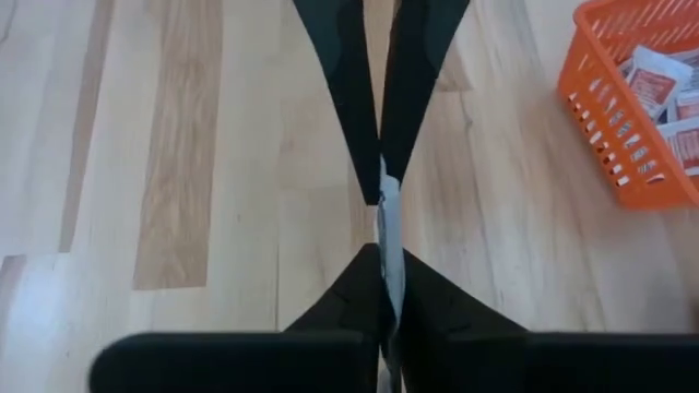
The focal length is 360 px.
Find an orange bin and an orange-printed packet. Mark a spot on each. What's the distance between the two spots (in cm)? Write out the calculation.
Orange bin: pixel (619, 23), depth ≈ 18.9 cm
Orange-printed packet: pixel (659, 76), depth ≈ 20.5 cm
Difference in the image plane ≈ 4.2 cm
Depth difference = 20.5 - 18.9 = 1.6 cm
Total distance = sqrt(difference in the image plane^2 + depth difference^2) = sqrt(4.2^2 + 1.6^2) = 4.5 cm
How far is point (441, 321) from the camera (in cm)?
6.3
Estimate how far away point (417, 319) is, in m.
0.073
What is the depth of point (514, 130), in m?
0.220
